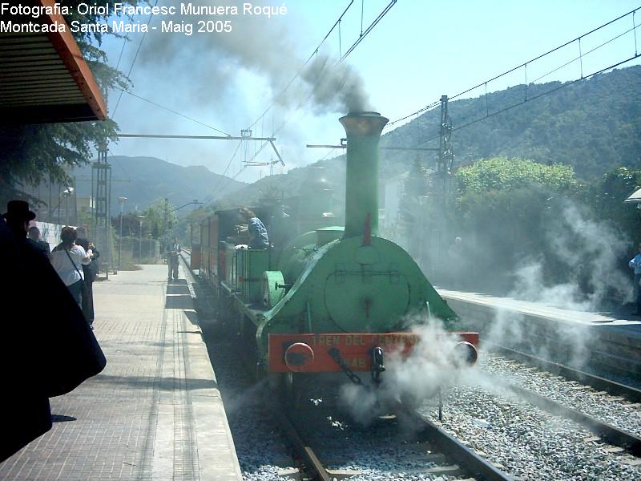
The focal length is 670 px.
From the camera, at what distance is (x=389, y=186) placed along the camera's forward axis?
248 feet

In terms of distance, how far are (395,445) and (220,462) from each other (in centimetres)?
212

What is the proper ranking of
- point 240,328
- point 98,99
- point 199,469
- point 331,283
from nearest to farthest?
point 199,469 → point 98,99 → point 331,283 → point 240,328

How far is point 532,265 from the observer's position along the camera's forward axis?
75.5 ft

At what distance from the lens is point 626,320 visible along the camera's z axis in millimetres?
13148

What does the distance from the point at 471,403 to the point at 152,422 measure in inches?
145

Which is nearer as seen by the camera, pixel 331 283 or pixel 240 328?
pixel 331 283

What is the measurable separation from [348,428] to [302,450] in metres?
1.07

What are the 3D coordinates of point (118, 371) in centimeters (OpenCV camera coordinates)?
(-228, 148, 752)

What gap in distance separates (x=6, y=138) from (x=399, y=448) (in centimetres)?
881

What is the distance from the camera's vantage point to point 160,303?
1645 centimetres

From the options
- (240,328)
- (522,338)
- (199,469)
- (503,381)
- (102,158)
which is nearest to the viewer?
(199,469)

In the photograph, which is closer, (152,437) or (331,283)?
(152,437)

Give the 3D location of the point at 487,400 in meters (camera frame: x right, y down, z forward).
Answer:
(1.89, 1.81, 7.54)

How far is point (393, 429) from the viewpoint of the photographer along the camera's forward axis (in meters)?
6.44

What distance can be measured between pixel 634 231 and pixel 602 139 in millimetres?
65659

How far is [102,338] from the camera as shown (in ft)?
33.2

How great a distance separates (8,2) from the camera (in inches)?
157

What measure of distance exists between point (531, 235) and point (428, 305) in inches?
721

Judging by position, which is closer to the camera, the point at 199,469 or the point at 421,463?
the point at 199,469

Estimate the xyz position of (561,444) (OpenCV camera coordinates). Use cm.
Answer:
(213, 180, 589)

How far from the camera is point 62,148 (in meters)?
13.2

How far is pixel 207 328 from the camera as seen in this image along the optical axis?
1409 centimetres
